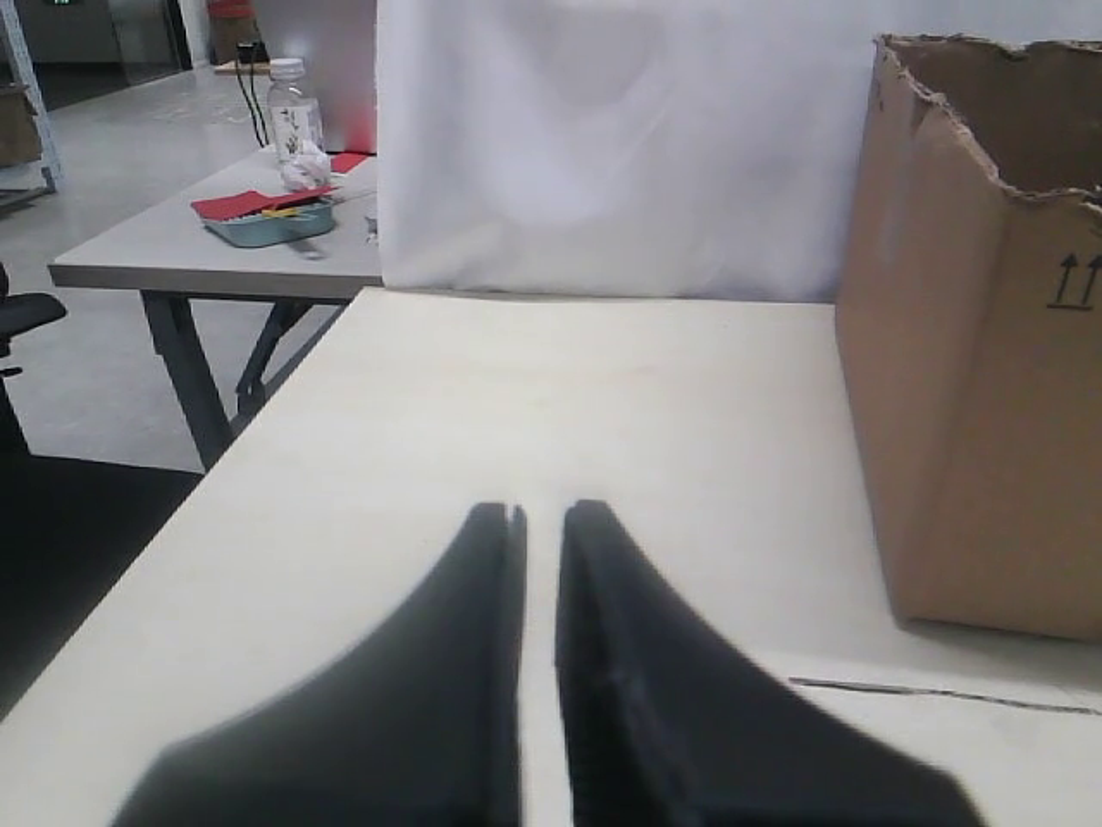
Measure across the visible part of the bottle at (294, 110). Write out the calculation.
Real size ≈ 11.2 cm
Edges: (284, 59), (301, 145)
Size in pixels = √((301 - 284)² + (145 - 59)²) = 88 px
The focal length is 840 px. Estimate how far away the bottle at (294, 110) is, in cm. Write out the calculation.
Distance from the camera = focal length · real size / size in pixels = 840 · 11.2 / 88 = 106.9 cm
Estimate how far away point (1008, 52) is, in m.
0.532
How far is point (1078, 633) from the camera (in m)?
0.356
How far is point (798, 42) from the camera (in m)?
0.569
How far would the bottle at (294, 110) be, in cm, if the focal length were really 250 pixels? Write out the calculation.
Distance from the camera = focal length · real size / size in pixels = 250 · 11.2 / 88 = 31.8 cm
